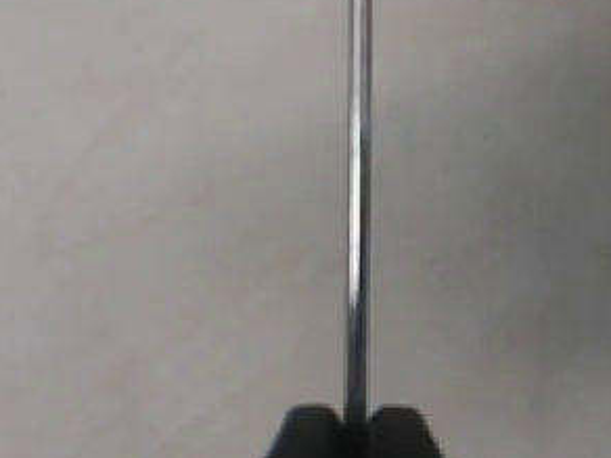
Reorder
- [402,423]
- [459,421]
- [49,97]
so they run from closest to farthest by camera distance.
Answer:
[402,423]
[49,97]
[459,421]

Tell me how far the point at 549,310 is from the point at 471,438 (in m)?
0.028

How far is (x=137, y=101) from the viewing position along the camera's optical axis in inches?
6.85

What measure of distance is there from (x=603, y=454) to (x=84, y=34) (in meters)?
0.123

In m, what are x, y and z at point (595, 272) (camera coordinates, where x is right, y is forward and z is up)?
(0.055, 0.195, -0.008)

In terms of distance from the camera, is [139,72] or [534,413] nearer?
[139,72]

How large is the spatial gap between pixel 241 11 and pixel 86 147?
0.115 feet

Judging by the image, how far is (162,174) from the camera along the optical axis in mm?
176

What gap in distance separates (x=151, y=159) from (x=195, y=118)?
0.010 m

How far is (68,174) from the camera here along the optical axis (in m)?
0.172

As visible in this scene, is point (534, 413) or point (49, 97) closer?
point (49, 97)

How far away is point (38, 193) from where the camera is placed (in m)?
0.171

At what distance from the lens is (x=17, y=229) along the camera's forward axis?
0.171 metres

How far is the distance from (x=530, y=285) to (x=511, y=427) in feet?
0.089

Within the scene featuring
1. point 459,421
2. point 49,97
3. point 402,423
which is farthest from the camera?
point 459,421

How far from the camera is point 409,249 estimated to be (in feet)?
0.613

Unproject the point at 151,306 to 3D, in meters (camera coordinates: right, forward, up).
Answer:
(-0.026, 0.177, -0.013)

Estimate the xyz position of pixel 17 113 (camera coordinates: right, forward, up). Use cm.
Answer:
(-4.7, 17.0, 1.9)

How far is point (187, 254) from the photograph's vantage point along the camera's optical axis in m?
0.178

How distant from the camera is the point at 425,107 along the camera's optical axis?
0.186 metres

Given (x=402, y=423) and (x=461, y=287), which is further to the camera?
(x=461, y=287)

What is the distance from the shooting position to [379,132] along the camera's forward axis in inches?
7.25
